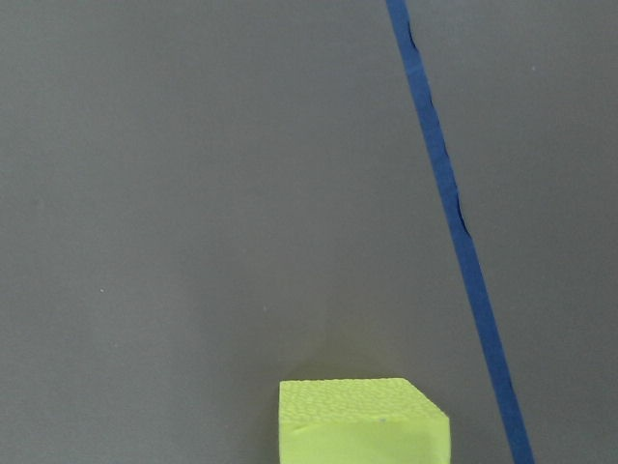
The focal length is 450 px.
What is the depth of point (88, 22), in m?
0.217
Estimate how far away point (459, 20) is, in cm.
22.6
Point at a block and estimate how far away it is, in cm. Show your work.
Pixel: (351, 420)
Opposite edges: (279, 420), (448, 420)
Size in pixels = 448 - 279 = 169 px
Actual size: about 5.7 cm
Depth = focal length * actual size / size in pixels = 450 * 5.7 / 169 = 15.2 cm
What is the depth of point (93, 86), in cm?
21.6
